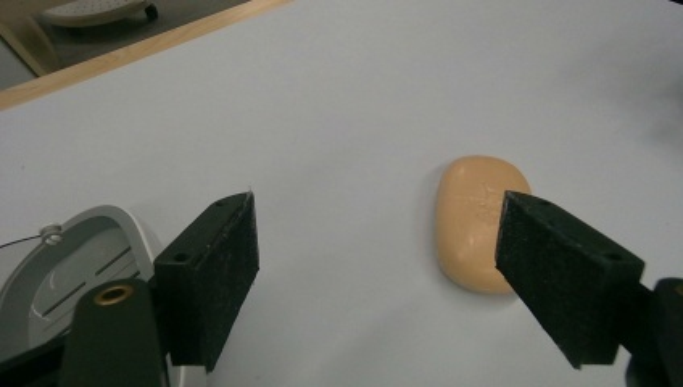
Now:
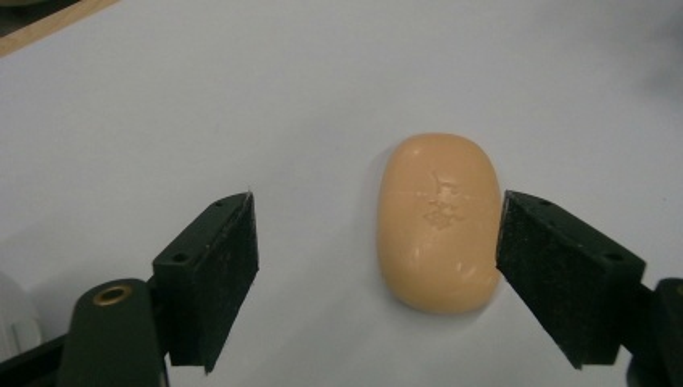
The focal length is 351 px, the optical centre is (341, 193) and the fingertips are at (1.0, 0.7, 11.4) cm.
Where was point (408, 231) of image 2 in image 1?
[463, 225]
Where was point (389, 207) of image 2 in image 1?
[445, 208]
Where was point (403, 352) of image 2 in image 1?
[456, 323]
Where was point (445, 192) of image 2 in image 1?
[492, 198]
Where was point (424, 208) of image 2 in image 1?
[476, 209]
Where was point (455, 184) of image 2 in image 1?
[499, 193]
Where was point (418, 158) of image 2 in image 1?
[467, 173]
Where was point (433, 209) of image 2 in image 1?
[483, 211]
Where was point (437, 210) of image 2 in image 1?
[486, 211]
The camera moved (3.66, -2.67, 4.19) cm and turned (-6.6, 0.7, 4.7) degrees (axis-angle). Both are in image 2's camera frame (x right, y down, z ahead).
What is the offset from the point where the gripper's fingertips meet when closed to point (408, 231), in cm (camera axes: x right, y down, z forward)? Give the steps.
In image 1: (463, 225)
Lens distortion: small
With the camera's turn undone = (463, 225) rotated by (6.6, -0.7, -4.7) degrees = (458, 175)
Parallax in y = 175 - 231 = -56 px
Pixels from centre = 175 - 193 = -18 px
Depth = (focal length · move down - pixels from centre · move ahead) / parallax = (351 · (-2.67) - (-18) · 4.19) / (-56) = (-937.17 - (-75.42)) / (-56) = -861.75 / (-56) = 15.4 cm
Right of the camera = (x - centre x) · depth / focal length = (408 - 341) · 15.4 / 351 = 2.9 cm
Down from the camera = (y - centre y) · depth / focal length = (231 - 193) · 15.4 / 351 = 1.7 cm
Offset = (right, down, depth) - fingertips = (2.9, 1.7, 15.4) - (1.0, 0.7, 11.4) = (1.9, 1.0, 4.0) cm
Between the fingers? no
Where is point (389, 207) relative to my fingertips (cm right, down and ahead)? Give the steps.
In image 1: (445, 208)
Lens distortion: small
With the camera's turn undone = (445, 208) rotated by (6.6, -0.7, -4.7) degrees = (440, 159)
Parallax in x = 440 - 389 = 51 px
Pixels from centre = 440 - 341 = 99 px
Depth = (focal length · move right - pixels from centre · move ahead) / parallax = (351 · 3.66 - 99 · 4.19) / 51 = (1284.66 - 414.81) / 51 = 869.85 / 51 = 17.1 cm
Right of the camera = (x - centre x) · depth / focal length = (389 - 341) · 17.1 / 351 = 2.3 cm
Down from the camera = (y - centre y) · depth / focal length = (207 - 193) · 17.1 / 351 = 0.7 cm
Offset = (right, down, depth) - fingertips = (2.3, 0.7, 17.1) - (1.0, 0.7, 11.4) = (1.3, 0.0, 5.7) cm
Between the fingers? no
